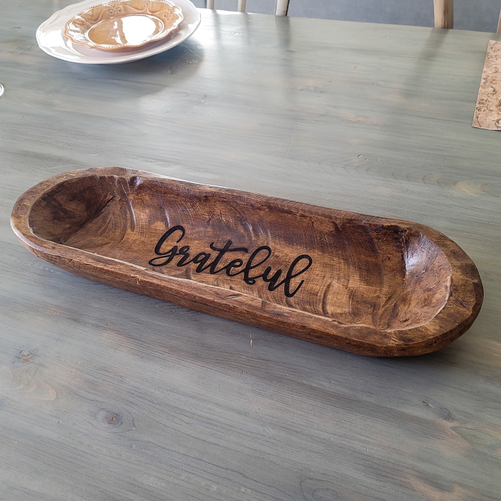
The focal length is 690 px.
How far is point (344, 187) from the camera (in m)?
0.793
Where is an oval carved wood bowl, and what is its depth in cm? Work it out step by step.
Position in the image: (257, 258)
Opposite edges: (14, 206), (478, 307)
Apparent size = sqrt((478 - 14)^2 + (307 - 206)^2) = 475 px
Real size: about 47.0 cm
Depth = focal length * real size / apparent size = 690 * 47.0 / 475 = 68.3 cm
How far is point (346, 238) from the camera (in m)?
0.682
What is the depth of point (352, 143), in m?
0.859
